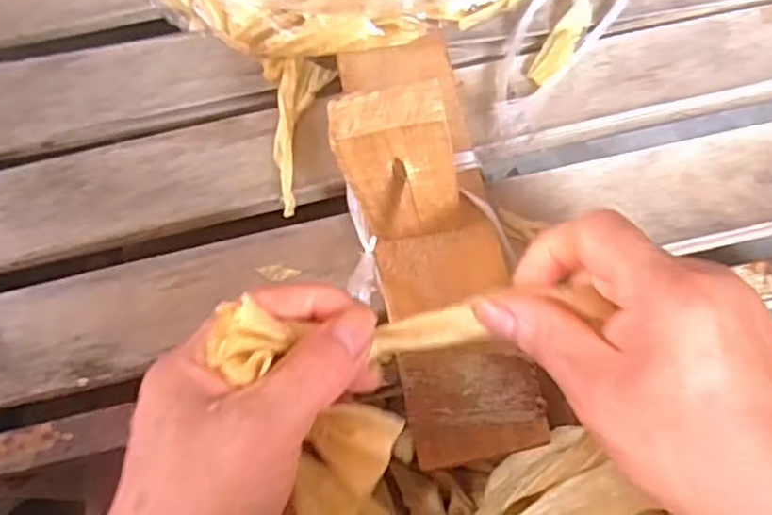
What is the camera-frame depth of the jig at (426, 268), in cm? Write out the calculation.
Opposite edges: (376, 49), (492, 459)
Actual span parallel to the image plane ≈ 18.4 cm
Span in the image = √((492 − 376)² + (459 − 49)²) = 426 px
Focal length ≈ 710 px
Distance = focal length × actual span ÷ span in the image = 710 × 18.4 ÷ 426 = 30.7 cm
